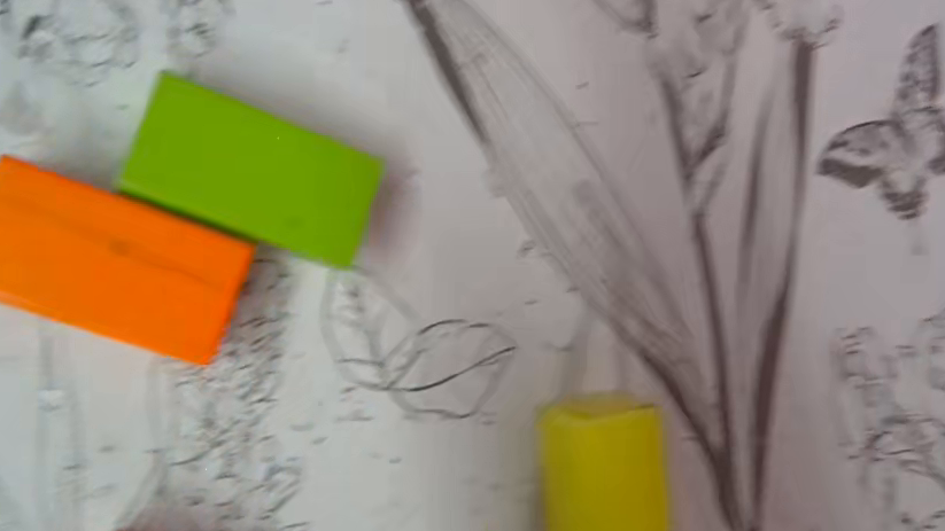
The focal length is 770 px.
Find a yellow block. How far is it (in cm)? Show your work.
Pixel: (609, 512)
Endpoints: (544, 523), (669, 512)
Apparent size = √((669 − 544)² + (523 − 512)²) = 125 px
Physical size ≈ 3.8 cm
Distance from the camera = focal length × physical size / apparent size = 770 × 3.8 / 125 = 23.4 cm
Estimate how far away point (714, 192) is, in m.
0.29
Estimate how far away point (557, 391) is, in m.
0.26
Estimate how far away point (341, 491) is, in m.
0.23
